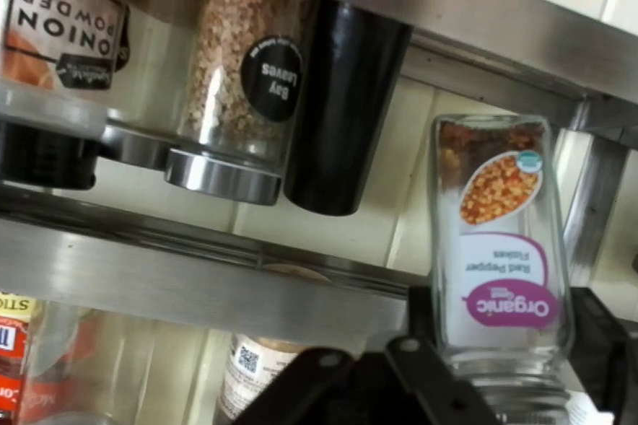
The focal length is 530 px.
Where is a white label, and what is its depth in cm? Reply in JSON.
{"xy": [491, 253], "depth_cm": 15.6}
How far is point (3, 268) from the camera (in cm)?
17.4
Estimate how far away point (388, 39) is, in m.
0.214
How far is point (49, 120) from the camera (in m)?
0.176
